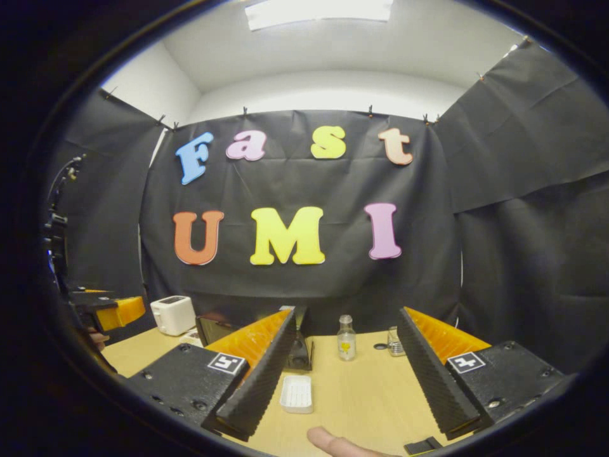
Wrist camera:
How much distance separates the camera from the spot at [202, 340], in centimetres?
~49.4 centimetres
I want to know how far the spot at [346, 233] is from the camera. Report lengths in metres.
~0.933 metres
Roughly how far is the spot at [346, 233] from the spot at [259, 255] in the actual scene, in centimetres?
~43.1 centimetres
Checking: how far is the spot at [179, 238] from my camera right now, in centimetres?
~93.3 centimetres
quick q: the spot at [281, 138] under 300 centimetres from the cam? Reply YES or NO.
YES
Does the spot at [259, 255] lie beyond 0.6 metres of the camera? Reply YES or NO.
YES
